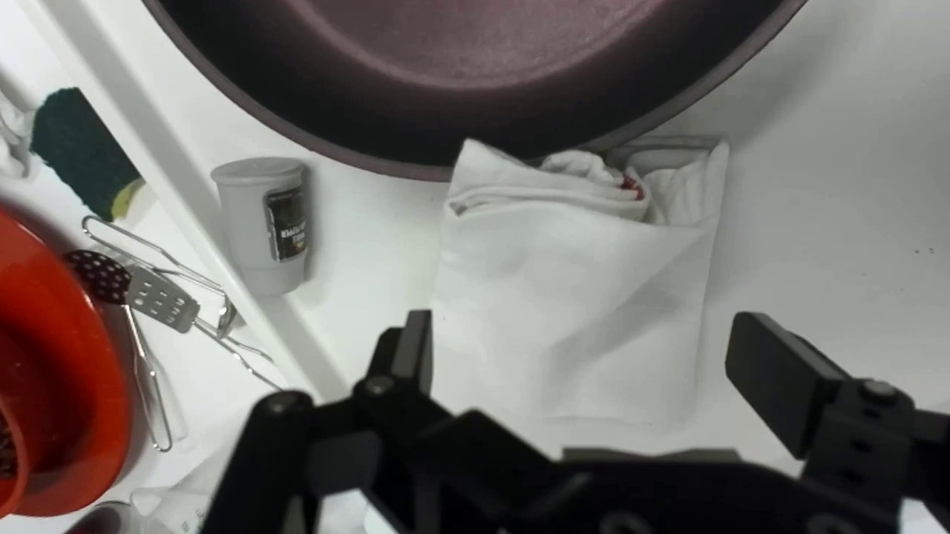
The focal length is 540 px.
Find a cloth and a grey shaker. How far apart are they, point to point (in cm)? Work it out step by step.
Cloth: pixel (571, 311), depth: about 21.8 cm
Grey shaker: pixel (256, 222), depth: about 28.3 cm
Difference in the image plane: about 15.7 cm
Depth difference = 28.3 - 21.8 = 6.5 cm
Total distance = sqrt(difference in the image plane^2 + depth difference^2) = sqrt(15.7^2 + 6.5^2) = 17.0 cm
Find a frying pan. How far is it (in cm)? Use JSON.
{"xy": [476, 74], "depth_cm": 26.6}
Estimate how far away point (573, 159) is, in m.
0.20
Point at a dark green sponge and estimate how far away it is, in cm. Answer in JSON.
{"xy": [86, 151], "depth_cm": 31.5}
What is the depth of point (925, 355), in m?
0.26
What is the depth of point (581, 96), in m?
0.24
